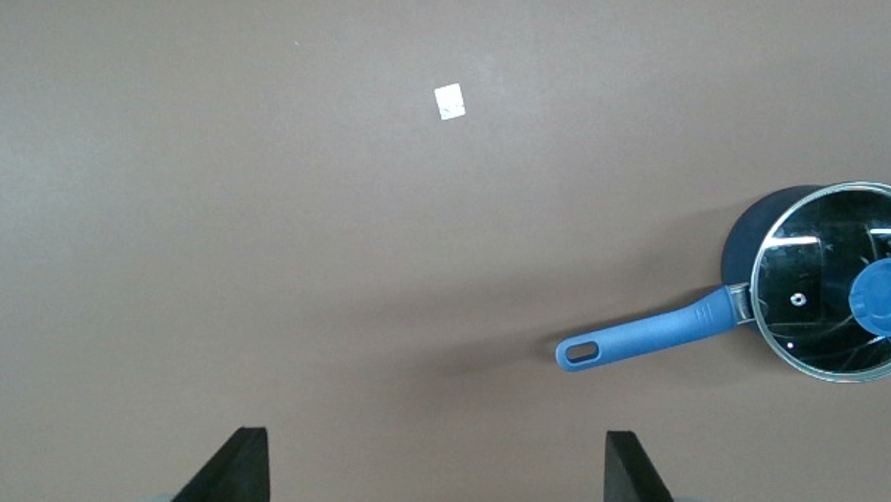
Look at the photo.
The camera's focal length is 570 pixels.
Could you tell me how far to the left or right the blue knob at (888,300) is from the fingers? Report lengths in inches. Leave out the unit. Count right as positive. 13
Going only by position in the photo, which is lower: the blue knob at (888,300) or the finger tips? the finger tips
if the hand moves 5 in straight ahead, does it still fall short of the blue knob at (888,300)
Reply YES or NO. YES
